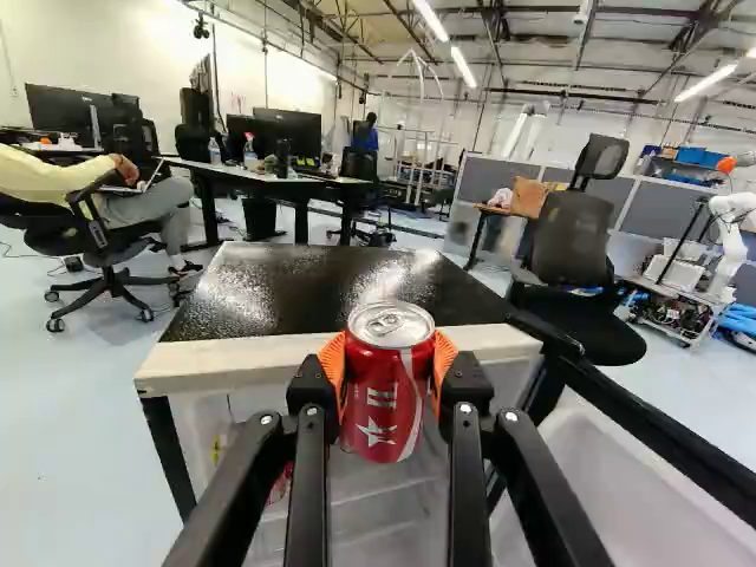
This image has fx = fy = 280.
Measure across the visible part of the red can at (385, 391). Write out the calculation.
Physical span ≈ 11.2 cm
Opposite edges: (381, 462), (391, 302)
Apparent span = √((391 - 381)² + (462 - 302)²) = 160 px
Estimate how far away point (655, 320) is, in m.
2.450
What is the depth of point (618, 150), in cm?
129.3
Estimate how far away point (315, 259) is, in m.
0.541
